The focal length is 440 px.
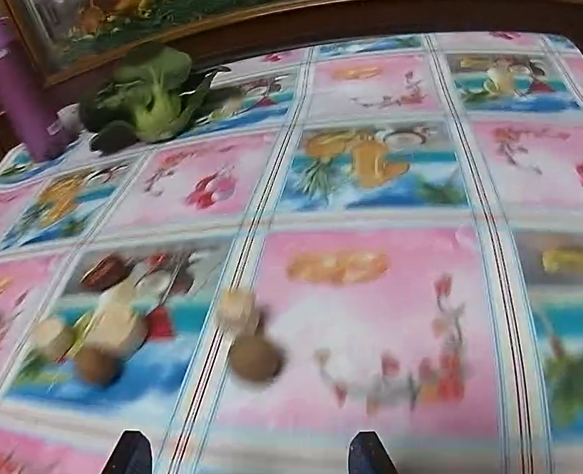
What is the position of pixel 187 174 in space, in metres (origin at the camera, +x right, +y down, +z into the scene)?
(-0.082, -0.052, 0.347)

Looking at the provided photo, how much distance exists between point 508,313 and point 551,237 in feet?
0.21

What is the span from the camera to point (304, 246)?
24.4 centimetres

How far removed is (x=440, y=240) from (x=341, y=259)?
0.181ft

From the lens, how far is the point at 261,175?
315 mm

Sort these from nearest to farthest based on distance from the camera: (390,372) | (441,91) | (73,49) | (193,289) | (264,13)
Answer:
(390,372)
(193,289)
(441,91)
(264,13)
(73,49)

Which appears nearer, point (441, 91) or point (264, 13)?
point (441, 91)

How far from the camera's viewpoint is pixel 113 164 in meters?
0.41

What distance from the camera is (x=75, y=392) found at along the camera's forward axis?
19.5 centimetres

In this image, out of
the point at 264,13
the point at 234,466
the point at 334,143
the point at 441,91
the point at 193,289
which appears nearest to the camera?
the point at 234,466

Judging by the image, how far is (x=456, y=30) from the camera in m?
1.03

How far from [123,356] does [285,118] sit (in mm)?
263

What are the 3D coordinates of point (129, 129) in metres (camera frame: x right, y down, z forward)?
(-0.161, -0.115, 0.420)

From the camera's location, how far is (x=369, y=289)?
0.690ft

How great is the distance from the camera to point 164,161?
379 mm

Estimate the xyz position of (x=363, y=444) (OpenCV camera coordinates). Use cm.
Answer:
(1.9, 5.1, 10.0)

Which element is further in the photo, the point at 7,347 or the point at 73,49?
the point at 73,49

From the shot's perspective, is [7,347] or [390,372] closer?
[390,372]

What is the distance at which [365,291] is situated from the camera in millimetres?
209

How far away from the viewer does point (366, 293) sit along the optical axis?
0.682 ft

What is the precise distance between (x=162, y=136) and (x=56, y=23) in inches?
47.20

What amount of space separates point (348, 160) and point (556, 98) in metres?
0.23
